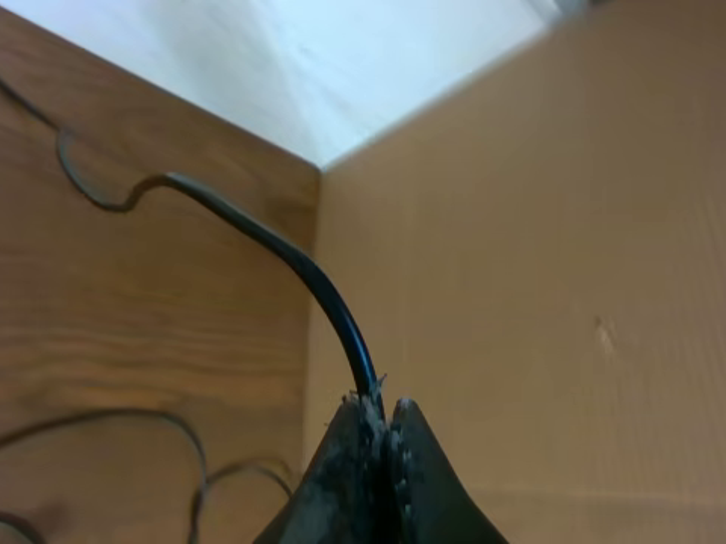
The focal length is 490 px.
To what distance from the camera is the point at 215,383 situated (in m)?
0.529

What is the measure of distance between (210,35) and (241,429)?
412 mm

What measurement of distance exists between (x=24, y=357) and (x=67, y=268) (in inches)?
3.37

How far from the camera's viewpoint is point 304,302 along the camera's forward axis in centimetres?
64.0

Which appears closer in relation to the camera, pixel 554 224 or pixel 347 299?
pixel 554 224

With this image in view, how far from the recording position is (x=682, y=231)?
13.40 inches

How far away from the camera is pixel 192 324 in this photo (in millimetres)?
526

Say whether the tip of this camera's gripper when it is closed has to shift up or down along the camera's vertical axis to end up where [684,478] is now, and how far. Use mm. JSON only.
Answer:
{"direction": "down", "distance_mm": 97}

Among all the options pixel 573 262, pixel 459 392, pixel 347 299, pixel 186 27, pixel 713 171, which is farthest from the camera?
pixel 347 299

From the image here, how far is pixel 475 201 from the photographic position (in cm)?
48.8

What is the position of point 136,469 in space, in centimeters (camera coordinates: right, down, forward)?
(-20.9, 18.3, 45.5)

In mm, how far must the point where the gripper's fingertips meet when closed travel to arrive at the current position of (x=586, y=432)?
319

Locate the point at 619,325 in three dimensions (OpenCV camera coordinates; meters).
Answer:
(0.189, 0.040, 0.357)

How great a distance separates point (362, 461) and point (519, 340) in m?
0.368

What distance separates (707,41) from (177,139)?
20.17 inches

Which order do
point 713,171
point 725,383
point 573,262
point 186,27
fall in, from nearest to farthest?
point 725,383
point 713,171
point 573,262
point 186,27

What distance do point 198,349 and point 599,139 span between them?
0.437 meters

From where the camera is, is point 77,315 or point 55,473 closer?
point 55,473

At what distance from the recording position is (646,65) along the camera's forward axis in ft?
1.279

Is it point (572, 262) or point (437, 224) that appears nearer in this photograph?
point (572, 262)

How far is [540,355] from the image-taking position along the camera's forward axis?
0.398 m

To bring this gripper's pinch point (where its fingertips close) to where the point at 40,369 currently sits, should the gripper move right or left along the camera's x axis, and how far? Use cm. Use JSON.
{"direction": "left", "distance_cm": 27.7}

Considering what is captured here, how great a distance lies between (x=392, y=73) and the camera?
1.739 ft

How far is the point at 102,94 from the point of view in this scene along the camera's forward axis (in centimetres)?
51.2

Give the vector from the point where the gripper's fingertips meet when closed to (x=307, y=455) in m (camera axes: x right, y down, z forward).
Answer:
(-0.066, 0.183, 0.486)

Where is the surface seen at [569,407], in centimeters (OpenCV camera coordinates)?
(15.7, 10.3, 37.0)

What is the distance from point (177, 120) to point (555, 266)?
1.453 feet
